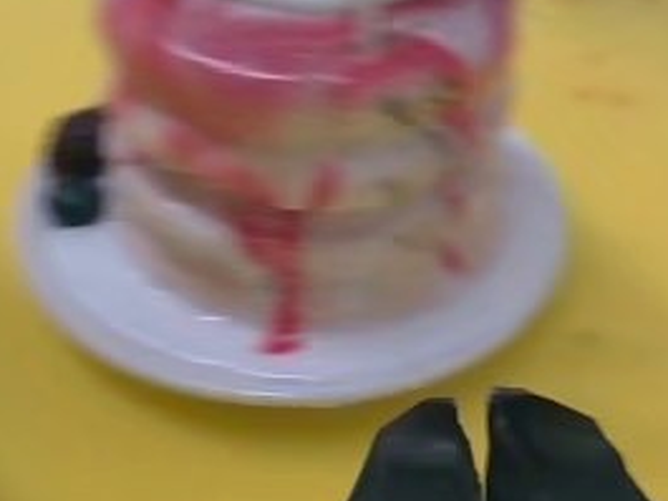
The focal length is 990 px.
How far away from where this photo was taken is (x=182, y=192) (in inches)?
7.41

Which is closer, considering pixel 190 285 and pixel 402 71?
pixel 402 71

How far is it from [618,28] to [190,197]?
189 mm

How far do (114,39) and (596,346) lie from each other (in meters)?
0.117

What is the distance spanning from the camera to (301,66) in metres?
0.167

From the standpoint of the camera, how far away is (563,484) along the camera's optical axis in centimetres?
7.5

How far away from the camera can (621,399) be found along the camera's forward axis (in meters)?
0.200

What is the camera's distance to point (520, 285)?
203 mm

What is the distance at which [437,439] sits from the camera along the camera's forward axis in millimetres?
81

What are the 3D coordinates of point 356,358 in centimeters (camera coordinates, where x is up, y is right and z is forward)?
(-2.1, 0.4, 18.9)

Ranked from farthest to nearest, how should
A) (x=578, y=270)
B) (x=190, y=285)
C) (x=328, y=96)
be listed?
(x=578, y=270) > (x=190, y=285) > (x=328, y=96)

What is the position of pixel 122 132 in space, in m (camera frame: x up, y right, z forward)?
(0.023, -0.041, 0.196)

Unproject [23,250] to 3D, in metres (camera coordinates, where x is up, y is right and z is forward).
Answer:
(0.000, -0.066, 0.213)

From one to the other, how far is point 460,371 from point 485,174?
1.63 inches

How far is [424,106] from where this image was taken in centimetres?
17.2

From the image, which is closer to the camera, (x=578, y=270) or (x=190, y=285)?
(x=190, y=285)

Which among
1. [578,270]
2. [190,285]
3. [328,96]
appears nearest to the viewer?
[328,96]

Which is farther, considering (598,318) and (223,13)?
(598,318)

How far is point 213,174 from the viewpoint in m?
0.179

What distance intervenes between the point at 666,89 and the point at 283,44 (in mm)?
166

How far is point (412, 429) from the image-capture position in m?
0.083
